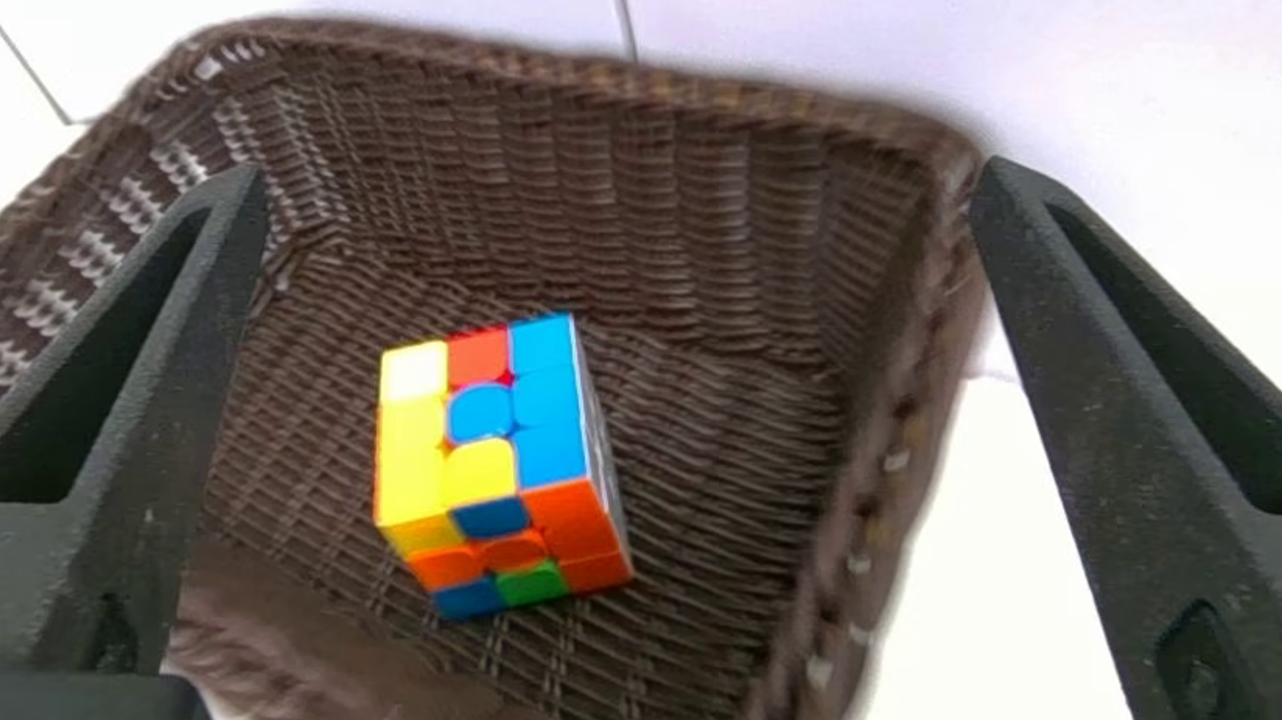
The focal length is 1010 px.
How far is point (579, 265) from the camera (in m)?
0.36
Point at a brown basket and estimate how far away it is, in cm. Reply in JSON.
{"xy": [509, 182], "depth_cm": 35.8}
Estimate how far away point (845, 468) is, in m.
0.21
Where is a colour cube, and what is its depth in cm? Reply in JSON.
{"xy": [495, 478], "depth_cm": 26.0}
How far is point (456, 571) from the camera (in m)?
0.28
